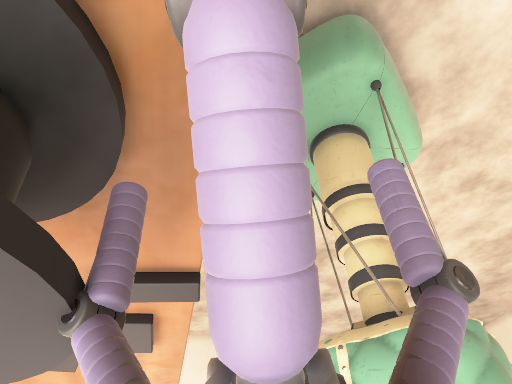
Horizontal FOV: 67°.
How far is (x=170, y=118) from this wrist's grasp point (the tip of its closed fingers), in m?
0.077

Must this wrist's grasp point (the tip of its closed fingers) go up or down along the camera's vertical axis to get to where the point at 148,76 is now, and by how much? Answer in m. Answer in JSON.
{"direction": "up", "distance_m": 0.029}

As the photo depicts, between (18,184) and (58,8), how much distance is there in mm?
74

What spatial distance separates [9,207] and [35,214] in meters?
0.146

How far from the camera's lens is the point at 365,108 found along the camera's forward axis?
1032 millimetres

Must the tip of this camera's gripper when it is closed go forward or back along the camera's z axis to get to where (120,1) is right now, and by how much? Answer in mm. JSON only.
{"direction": "forward", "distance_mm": 18}

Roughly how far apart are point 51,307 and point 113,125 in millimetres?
91

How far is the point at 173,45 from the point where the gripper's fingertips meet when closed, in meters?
0.061

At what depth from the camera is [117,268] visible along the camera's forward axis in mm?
125

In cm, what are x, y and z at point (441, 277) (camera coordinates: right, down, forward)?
(5.6, 2.6, 11.7)

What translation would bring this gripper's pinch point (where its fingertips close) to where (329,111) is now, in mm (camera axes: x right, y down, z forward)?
(198, -191, 901)

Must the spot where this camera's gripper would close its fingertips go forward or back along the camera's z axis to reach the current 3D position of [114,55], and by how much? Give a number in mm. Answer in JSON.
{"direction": "forward", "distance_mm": 35}

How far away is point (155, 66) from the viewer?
6.74 inches

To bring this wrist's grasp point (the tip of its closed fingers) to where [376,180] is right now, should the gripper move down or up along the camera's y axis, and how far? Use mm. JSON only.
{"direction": "down", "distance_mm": 19}

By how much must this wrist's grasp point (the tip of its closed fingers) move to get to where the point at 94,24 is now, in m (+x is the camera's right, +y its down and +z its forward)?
(-0.063, -0.043, 0.024)

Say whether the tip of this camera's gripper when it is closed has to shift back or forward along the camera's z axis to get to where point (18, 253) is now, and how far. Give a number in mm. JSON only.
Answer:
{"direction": "back", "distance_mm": 37}

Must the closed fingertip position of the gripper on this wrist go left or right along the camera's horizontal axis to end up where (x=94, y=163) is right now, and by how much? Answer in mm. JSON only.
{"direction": "left", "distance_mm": 80}

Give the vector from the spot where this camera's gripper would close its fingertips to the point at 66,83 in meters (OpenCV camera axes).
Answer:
(-0.075, -0.020, 0.026)

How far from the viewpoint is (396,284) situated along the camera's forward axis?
0.810 meters

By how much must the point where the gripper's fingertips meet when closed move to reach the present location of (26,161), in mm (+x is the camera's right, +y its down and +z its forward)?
(-99, 10, 39)
